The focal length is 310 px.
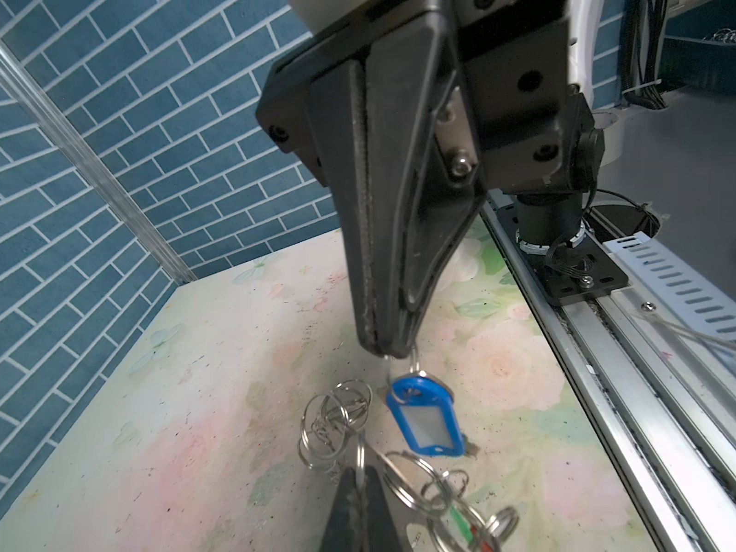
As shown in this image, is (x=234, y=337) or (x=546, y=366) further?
(x=234, y=337)

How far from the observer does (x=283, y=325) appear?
1.555 ft

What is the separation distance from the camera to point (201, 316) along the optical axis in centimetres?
60.0

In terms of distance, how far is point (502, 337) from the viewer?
1.050ft

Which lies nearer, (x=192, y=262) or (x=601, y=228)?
(x=601, y=228)

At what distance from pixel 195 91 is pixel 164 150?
139 mm

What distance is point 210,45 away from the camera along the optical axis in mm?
554

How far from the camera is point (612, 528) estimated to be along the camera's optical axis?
7.39 inches

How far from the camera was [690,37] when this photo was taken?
511mm

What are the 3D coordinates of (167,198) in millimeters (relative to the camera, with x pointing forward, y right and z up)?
(708, -462, 162)

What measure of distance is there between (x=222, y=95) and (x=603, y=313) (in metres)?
0.672

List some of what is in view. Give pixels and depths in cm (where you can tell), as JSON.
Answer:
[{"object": "keyring", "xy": [335, 420]}, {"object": "metal rail", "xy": [634, 382], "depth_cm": 24.9}, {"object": "green tag", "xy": [461, 521]}, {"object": "blue tag", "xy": [424, 423]}]

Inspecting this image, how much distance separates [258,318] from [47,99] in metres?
0.583

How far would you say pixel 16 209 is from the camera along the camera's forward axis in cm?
52.4

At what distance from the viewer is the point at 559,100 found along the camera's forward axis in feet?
0.352

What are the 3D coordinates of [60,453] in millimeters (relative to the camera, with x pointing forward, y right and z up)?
(439, -476, -255)

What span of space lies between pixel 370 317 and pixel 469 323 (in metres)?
0.290
